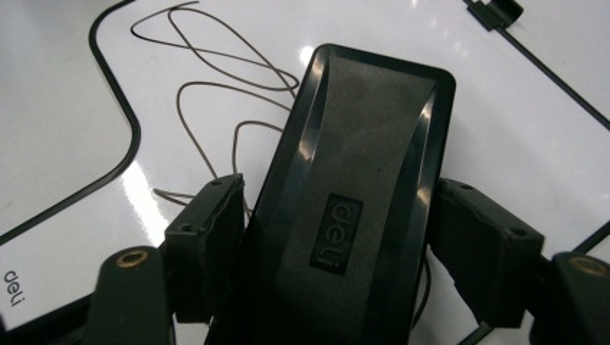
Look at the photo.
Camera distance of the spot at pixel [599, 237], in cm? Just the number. 10.9
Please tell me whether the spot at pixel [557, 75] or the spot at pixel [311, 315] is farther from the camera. spot at pixel [557, 75]
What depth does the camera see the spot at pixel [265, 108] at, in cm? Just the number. 13.3
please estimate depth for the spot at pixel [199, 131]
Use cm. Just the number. 13.1
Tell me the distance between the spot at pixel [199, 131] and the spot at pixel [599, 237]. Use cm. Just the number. 15.4
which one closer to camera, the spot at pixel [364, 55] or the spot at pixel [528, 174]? spot at pixel [364, 55]
